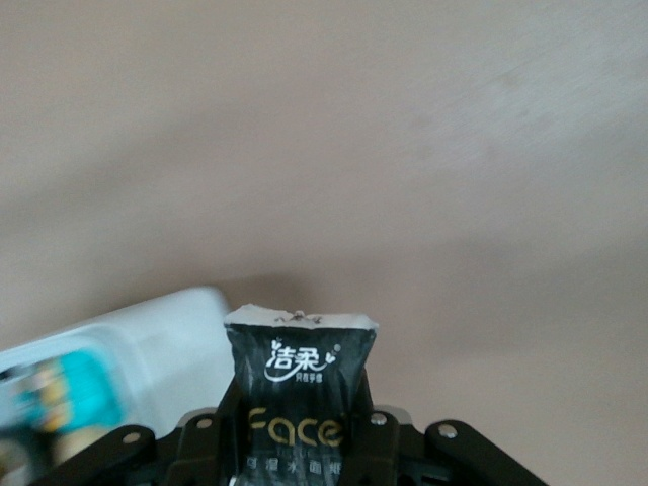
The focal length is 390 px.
Q: Estimate the distance from the camera to the black packet at x=299, y=389.
A: It's about 12.3 centimetres away.
Q: Depth to pixel x=598, y=301, please.
A: Looks like 24.9 centimetres.
Q: Out of pixel x=392, y=426 and pixel x=152, y=313, which one is the farther away?
A: pixel x=152, y=313
Q: Pixel x=386, y=124 — depth?
A: Around 26.2 centimetres.
Q: Please report the distance between the lens and pixel x=610, y=119.
A: Estimated at 23.6 centimetres.
